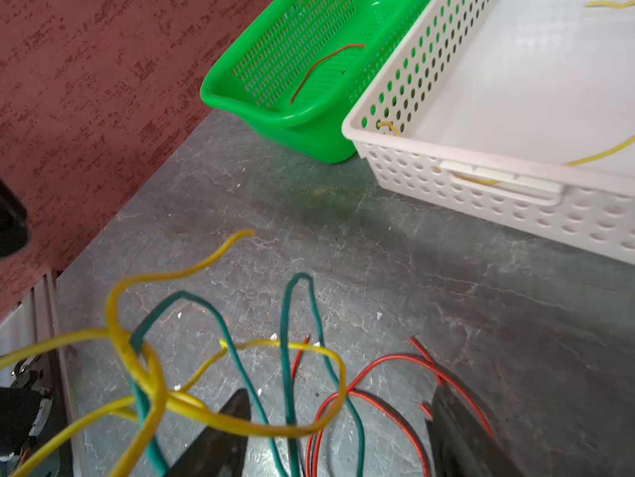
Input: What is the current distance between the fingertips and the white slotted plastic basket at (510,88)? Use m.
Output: 0.327
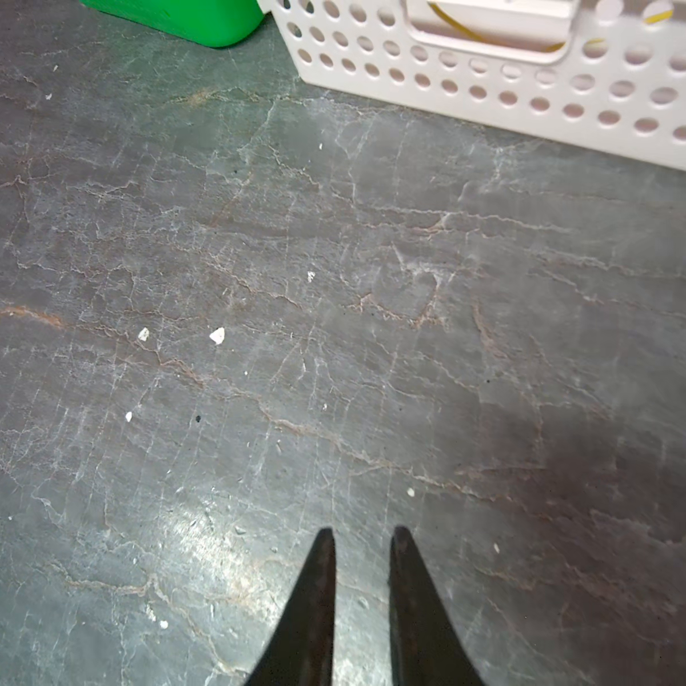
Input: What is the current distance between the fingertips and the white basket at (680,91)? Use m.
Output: 0.190
